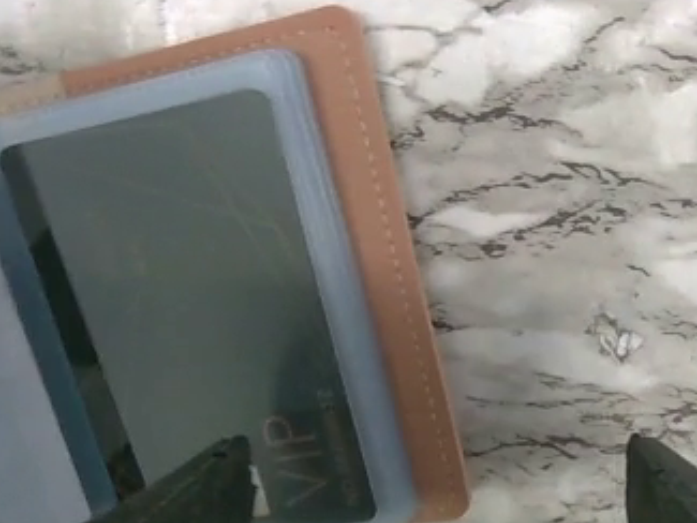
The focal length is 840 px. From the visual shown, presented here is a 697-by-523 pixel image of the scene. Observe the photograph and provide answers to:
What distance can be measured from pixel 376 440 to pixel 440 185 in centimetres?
5.2

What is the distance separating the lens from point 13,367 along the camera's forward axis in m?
0.168

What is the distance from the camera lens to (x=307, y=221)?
6.40 inches

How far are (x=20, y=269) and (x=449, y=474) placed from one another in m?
0.093

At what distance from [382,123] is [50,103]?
6.2 cm

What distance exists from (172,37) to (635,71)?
0.291 ft

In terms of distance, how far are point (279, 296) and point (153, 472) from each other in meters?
0.046

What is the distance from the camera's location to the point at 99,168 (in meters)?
0.165

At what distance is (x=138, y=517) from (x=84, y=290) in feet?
0.232

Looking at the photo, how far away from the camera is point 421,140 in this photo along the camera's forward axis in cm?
16.8

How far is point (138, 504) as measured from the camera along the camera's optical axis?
0.114 metres

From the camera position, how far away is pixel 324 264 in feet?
0.535

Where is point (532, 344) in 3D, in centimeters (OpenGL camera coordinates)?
(3.9, -1.7, -17.2)

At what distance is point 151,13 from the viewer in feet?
0.558

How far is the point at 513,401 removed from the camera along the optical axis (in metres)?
0.175

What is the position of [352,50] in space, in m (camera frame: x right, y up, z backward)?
(0.001, 0.039, -0.162)

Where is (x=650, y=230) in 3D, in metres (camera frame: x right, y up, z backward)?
(0.061, 0.007, -0.165)

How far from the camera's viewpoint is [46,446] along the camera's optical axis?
172 millimetres
